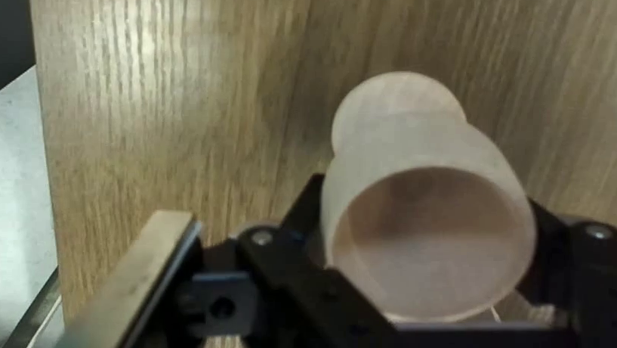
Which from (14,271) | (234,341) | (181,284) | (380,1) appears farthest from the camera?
(14,271)

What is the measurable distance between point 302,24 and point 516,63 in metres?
0.067

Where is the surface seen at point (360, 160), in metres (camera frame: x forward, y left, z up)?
(0.130, -0.012, 0.003)

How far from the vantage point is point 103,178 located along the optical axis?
0.639ft

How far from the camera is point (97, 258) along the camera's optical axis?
0.698 ft

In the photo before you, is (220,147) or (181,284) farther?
(220,147)

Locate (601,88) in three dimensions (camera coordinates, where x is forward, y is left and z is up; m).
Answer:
(0.174, -0.093, 0.027)

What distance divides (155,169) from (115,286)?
3.76 inches

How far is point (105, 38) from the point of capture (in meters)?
0.169

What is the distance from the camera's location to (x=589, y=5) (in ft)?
0.528

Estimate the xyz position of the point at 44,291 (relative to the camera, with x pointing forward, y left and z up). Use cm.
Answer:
(40.6, 19.0, -8.4)

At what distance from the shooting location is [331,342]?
82mm

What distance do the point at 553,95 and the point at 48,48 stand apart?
16.0 cm

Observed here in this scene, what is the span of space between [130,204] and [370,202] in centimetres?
10.4

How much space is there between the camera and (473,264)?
0.134m

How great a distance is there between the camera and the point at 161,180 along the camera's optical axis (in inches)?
7.67

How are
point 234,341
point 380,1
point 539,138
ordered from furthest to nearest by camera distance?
1. point 234,341
2. point 539,138
3. point 380,1

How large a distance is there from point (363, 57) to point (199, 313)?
0.311ft

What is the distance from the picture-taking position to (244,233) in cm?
11.9

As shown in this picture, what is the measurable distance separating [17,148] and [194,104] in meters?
0.925

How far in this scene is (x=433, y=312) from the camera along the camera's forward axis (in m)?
0.136

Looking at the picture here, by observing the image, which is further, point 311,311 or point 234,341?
point 234,341
